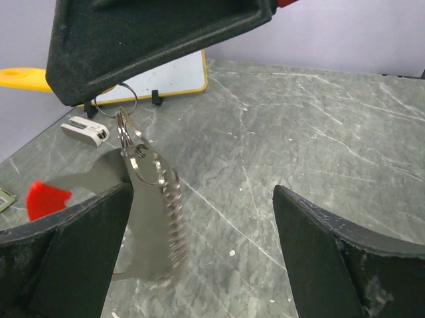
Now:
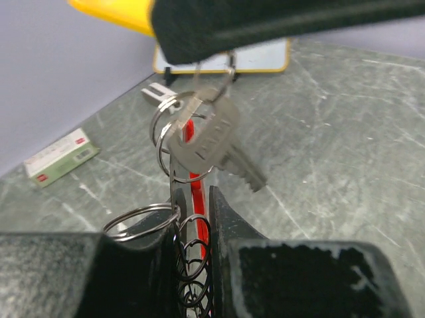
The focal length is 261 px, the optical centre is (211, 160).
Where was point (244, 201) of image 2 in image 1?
[185, 219]
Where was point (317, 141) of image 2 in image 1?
[245, 149]
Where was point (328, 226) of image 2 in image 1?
[269, 226]
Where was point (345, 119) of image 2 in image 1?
[267, 126]
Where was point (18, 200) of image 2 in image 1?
out of view
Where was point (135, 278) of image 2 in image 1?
on the gripper
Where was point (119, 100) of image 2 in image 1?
[36, 140]
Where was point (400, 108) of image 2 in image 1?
[309, 110]
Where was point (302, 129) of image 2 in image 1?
[230, 141]
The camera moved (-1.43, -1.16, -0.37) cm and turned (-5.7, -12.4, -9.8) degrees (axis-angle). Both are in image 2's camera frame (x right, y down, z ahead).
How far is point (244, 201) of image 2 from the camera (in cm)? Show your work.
Match in image 1: (185, 219)
Lens distortion: small
With the camera's turn undone = (185, 219) rotated by (5.7, 12.4, 9.8) degrees = (234, 192)
Parallax in x = 234 − 244 = -10 px
Pixels from centre = 234 − 211 = 23 px
Depth = (focal length × move right − pixels from centre × move ahead) / parallax = (261 × (-1.43) − 23 × (-0.37)) / (-10) = (-373.23 − (-8.51)) / (-10) = -364.72 / (-10) = 36.5 cm
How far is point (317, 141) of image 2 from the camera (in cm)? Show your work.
Match in image 1: (245, 149)
Lens distortion: small
With the camera's turn undone = (245, 149) rotated by (5.7, 12.4, 9.8) degrees = (309, 133)
Parallax in x = 309 − 317 = -8 px, too small to triangulate
Depth by eye ≈ 41.4 cm
